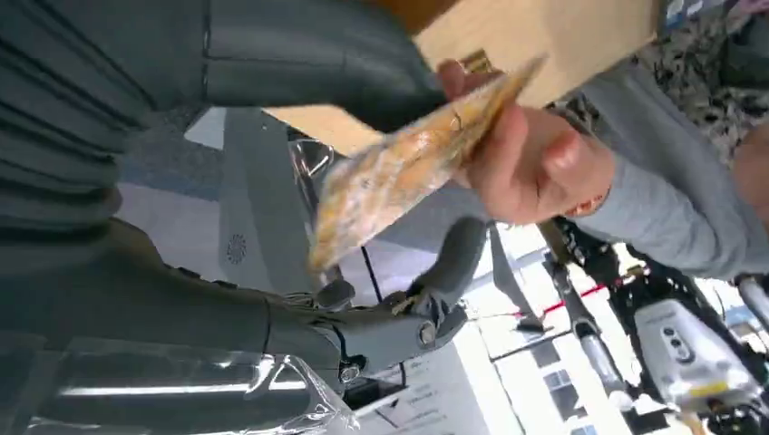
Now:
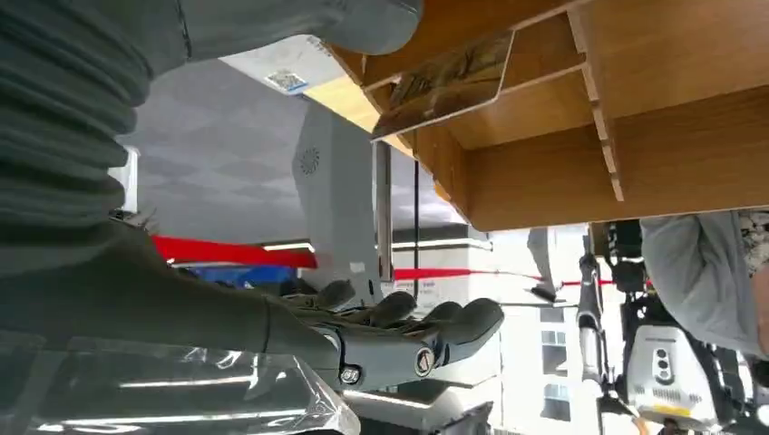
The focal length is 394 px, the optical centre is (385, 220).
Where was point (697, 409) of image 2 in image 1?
[732, 376]
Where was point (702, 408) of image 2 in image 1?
[735, 373]
